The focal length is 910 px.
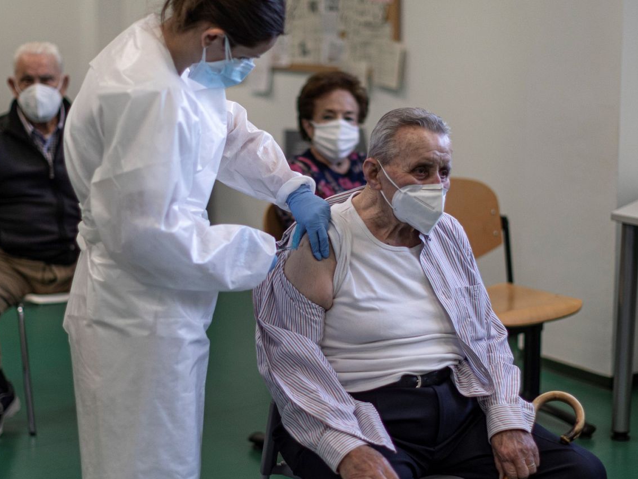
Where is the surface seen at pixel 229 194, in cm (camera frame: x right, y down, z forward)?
(-54, -27, 547)

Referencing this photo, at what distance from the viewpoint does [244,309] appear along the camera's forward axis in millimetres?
4397

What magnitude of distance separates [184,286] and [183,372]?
0.17 metres

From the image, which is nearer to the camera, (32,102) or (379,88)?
(32,102)

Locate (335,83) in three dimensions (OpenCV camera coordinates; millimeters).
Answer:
(58, -531, 3097)

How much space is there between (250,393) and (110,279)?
1.77 meters

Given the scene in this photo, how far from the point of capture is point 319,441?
1739 mm

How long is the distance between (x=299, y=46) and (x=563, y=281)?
2152 millimetres

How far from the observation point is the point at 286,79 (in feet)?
16.6

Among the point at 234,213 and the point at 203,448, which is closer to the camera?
the point at 203,448

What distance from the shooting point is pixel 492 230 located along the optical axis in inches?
122

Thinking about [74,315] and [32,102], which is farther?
[32,102]

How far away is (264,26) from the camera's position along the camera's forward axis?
1592 mm

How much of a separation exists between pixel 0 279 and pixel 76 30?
399 cm

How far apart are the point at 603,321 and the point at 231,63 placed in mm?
2156

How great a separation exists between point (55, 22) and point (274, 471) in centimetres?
524

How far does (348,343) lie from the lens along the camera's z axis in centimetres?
188

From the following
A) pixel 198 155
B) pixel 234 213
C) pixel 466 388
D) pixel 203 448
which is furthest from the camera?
pixel 234 213

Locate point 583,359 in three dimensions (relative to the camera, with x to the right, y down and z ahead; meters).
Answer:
(0.99, 0.45, 3.41)

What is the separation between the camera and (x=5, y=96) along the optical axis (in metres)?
6.33

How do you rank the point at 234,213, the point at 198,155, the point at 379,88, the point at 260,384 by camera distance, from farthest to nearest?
the point at 234,213 > the point at 379,88 > the point at 260,384 > the point at 198,155

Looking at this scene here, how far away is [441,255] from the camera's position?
1989 mm

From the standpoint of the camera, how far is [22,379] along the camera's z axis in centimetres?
342
